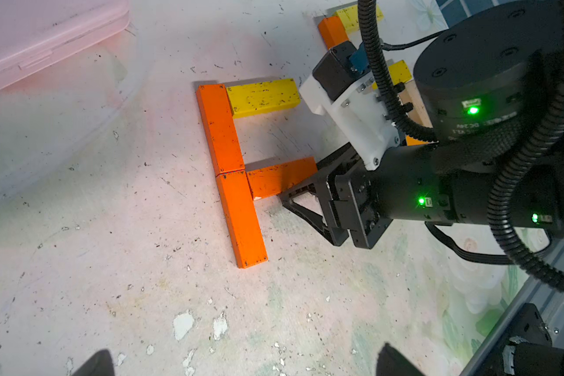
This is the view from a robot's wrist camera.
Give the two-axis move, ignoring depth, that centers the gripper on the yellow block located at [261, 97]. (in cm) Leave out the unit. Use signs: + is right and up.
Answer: [1.9, 2.3]
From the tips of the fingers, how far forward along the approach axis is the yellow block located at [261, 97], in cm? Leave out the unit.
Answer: 26.8
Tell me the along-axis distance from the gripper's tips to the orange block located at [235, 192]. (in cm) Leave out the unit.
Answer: 19.5
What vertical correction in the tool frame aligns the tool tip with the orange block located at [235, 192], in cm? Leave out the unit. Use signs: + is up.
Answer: -4.9
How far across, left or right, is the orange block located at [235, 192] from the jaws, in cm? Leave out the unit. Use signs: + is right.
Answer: -0.9
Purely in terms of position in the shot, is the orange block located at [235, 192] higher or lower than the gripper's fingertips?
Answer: higher
